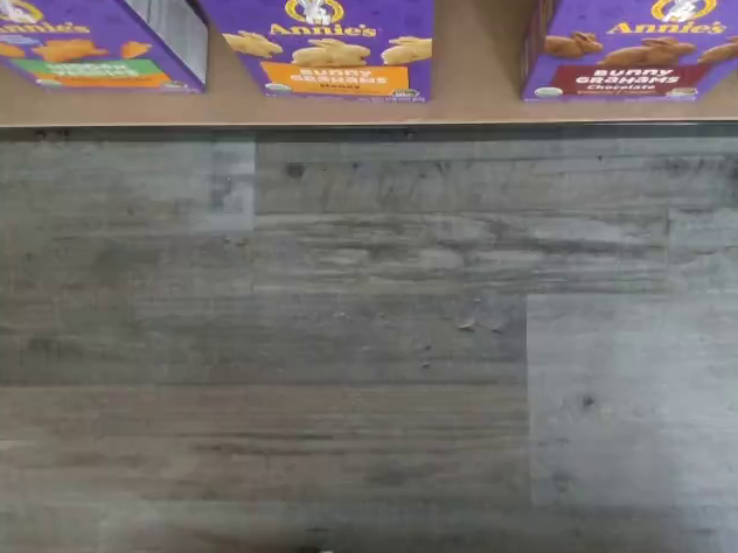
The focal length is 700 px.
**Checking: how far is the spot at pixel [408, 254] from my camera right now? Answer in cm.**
64.0 centimetres

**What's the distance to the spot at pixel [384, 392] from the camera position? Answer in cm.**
63.2 centimetres

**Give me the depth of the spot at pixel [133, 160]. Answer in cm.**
66.6 centimetres

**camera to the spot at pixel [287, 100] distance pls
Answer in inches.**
23.2 inches

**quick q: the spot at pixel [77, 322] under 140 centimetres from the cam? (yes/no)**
Yes

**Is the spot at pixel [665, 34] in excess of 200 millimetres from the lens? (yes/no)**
Yes

